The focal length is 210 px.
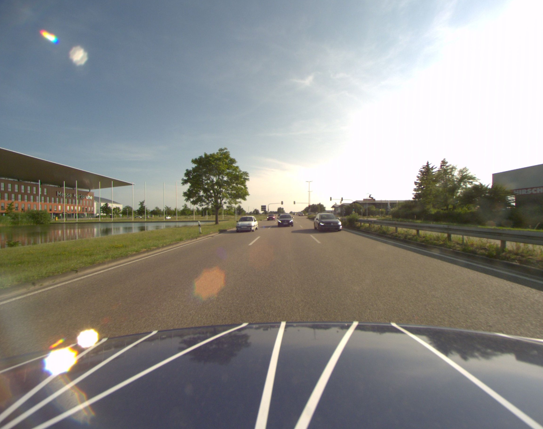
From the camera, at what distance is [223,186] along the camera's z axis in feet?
114

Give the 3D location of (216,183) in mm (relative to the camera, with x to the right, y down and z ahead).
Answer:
(-8438, -4852, 33712)

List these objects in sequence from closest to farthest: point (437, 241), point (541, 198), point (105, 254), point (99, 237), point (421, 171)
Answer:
1. point (437, 241)
2. point (105, 254)
3. point (99, 237)
4. point (541, 198)
5. point (421, 171)

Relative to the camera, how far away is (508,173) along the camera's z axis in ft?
114

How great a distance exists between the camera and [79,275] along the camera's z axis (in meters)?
6.39

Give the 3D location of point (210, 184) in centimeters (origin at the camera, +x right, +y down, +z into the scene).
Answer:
(-1039, -515, 3760)

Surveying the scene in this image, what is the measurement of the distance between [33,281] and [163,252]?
190 inches

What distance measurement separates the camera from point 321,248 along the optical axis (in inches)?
383

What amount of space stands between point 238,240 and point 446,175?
144 feet

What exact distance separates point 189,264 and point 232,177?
2868cm

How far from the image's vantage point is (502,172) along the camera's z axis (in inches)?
1412

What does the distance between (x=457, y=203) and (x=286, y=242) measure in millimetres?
42921

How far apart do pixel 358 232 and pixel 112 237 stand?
20.3m

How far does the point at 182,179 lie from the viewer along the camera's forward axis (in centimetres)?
3626

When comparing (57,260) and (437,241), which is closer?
(437,241)

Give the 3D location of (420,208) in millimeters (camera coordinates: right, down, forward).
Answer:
(38153, -1621, 52620)

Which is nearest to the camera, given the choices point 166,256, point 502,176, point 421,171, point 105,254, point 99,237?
point 166,256

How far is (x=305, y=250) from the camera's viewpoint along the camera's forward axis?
928cm

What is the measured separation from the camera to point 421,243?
869cm

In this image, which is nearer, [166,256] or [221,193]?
[166,256]

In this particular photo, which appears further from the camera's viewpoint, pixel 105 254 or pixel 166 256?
pixel 105 254

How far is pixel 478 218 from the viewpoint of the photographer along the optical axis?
99.7ft

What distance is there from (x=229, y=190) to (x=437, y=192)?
38273 mm
